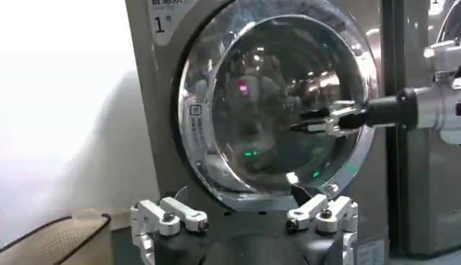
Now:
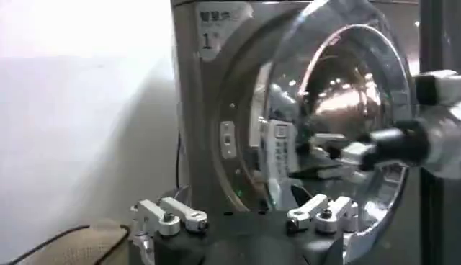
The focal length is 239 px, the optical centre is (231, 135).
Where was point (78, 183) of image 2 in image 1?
[62, 177]
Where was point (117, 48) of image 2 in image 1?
[92, 39]
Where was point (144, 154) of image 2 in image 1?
[127, 145]
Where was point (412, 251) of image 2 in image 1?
[380, 224]
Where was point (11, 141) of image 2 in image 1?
out of view
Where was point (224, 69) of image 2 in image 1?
[179, 52]
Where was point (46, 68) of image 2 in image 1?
[20, 62]
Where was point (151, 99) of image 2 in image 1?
[131, 89]
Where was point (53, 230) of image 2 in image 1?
[41, 223]
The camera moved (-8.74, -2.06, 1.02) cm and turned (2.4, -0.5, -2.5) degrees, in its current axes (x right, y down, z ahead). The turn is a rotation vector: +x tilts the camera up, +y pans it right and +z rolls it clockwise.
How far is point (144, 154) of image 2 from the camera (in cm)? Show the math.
In image 1: (127, 145)
Lens distortion: small
Corrected for the turn = (127, 145) rotated by (-2.4, 0.5, 2.5) degrees = (129, 150)
Shift in x = 129 − 144 = -15 px
Pixels from centre = 129 − 231 = -102 px
Depth = (focal length × move right − pixels from centre × move ahead) ÷ shift = (239 × (-8.74) − (-102) × 1.02) ÷ (-15) = (-2088.86 − (-104.04)) ÷ (-15) = -1984.82 ÷ (-15) = 132.3 cm
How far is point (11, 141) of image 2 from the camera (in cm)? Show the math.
In image 1: out of view, so can't triangulate
Depth by eye ≈ 113.4 cm
